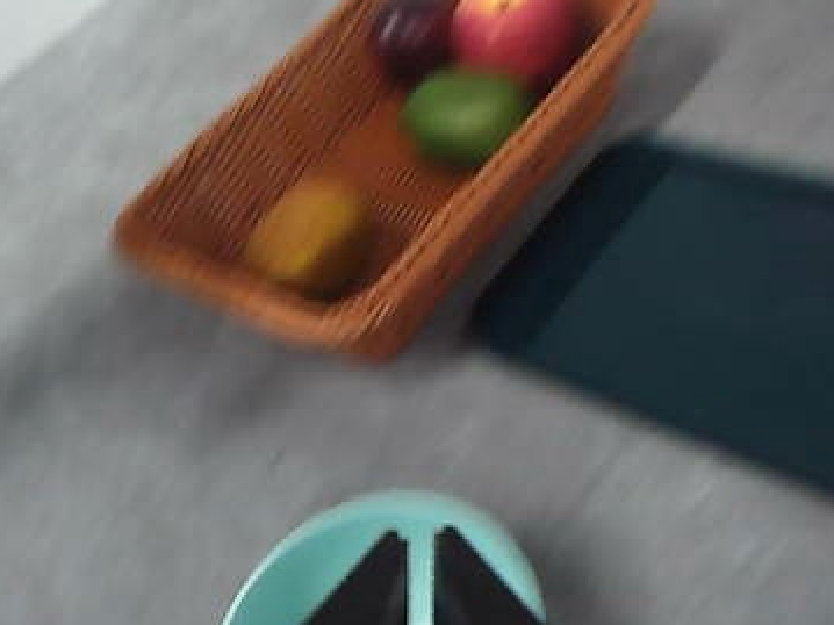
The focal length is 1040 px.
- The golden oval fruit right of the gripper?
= No.
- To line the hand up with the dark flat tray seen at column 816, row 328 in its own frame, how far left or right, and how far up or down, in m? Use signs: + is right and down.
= (0.172, 0.098)
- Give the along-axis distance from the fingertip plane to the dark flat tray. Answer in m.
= 0.315
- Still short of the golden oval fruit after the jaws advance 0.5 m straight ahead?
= No.
